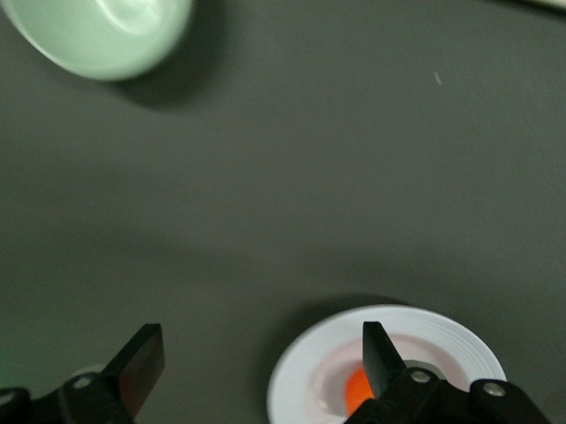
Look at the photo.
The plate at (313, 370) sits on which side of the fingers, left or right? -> right
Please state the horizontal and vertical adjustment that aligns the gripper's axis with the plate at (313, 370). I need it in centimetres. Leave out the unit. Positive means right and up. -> [3.7, -9.9]
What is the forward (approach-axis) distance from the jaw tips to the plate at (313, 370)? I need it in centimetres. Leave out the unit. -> 15.2
